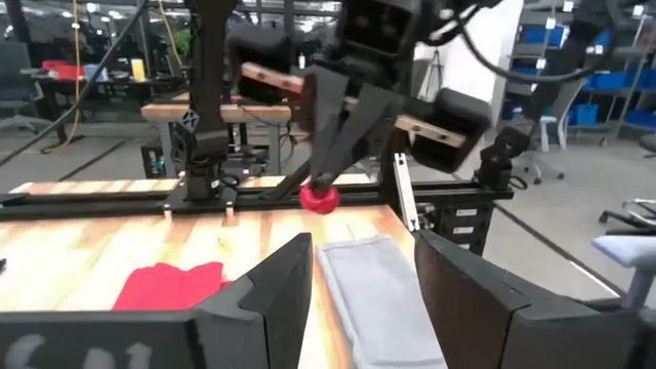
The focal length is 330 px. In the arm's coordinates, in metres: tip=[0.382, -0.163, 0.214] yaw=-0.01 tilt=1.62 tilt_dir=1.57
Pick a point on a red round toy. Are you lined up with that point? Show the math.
Red round toy: at (320, 203)
Where the gripper would land if lowered vertically: below the picture
Offset right in the picture ≈ -0.017 m
Offset up in the picture ≈ 0.100 m
Picture right, in the arm's axes = (cos(yaw), sin(yaw)) = (cos(-0.01), sin(-0.01)) = (1.000, -0.010)
Picture up, in the arm's axes = (-sin(yaw), cos(yaw)) = (0.010, 1.000)
Move = offset right × picture right + offset up × picture up = -0.017 × (1.000, -0.010) + 0.100 × (0.010, 1.000) = (-0.016, 0.100) m
New position = tip + move = (0.382, -0.163) + (-0.016, 0.100) = (0.366, -0.063) m
Length of the move = √((-0.016)² + 0.100²) = 0.101 m
Lined up (within 0.02 m)? 0.101 ≥ 0.02, so no
